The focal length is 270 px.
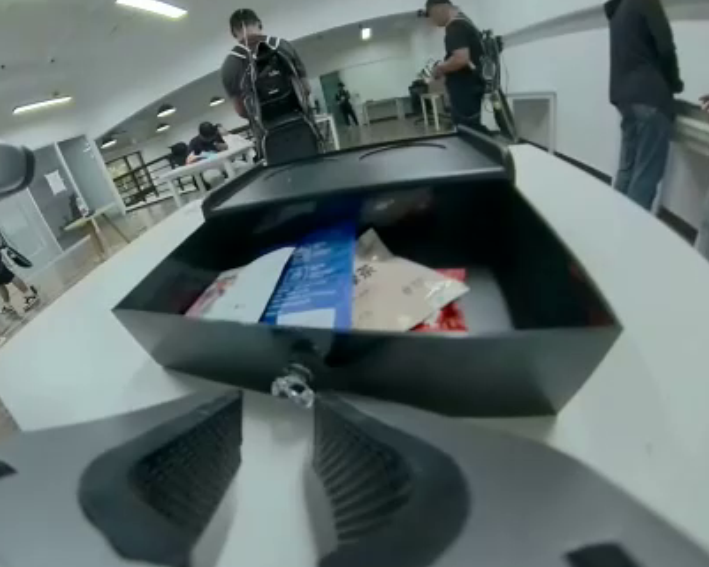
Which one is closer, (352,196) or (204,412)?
(204,412)

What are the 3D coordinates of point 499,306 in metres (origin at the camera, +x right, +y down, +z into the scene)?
(0.092, 0.015, 0.170)

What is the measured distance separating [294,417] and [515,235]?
17.0 centimetres

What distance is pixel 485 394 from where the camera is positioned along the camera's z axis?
0.426 feet

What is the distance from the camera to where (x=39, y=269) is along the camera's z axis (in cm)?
257.6

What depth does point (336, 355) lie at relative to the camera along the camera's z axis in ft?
0.389

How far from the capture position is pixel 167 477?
5.3 centimetres

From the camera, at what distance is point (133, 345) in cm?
17.9

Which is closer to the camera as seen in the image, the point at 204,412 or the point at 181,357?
the point at 204,412

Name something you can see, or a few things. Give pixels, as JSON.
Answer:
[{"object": "small metal knob", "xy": [287, 387]}]

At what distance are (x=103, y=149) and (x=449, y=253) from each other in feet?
21.325

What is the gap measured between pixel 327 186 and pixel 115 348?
23.5 centimetres

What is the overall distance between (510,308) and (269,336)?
144 millimetres

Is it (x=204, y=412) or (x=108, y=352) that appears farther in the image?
(x=108, y=352)

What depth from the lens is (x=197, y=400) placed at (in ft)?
0.275

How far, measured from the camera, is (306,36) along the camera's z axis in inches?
124.60

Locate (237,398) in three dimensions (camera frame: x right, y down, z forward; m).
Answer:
(-0.044, 0.047, 0.095)

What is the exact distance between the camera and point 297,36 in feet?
10.275
